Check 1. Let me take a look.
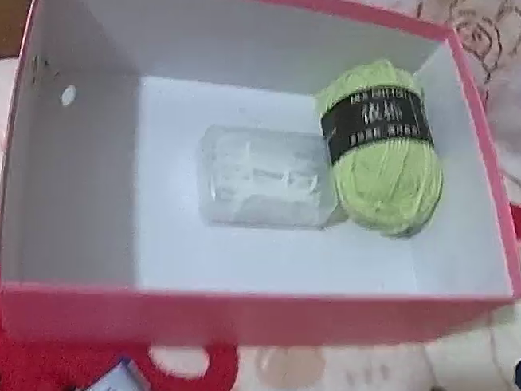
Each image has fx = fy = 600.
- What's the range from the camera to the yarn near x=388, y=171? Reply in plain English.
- Approximately 0.375 m.
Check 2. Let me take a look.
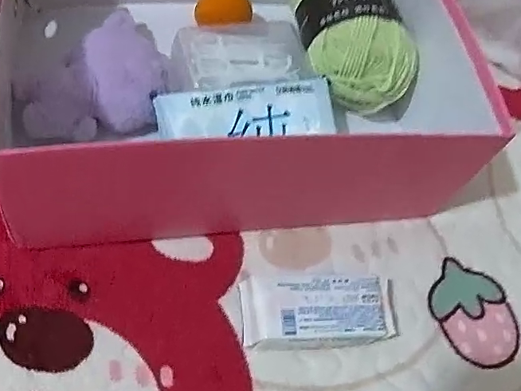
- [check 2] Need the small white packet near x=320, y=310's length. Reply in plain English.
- close to 0.090 m
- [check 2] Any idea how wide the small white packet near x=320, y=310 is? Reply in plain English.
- I'd put it at 0.042 m.
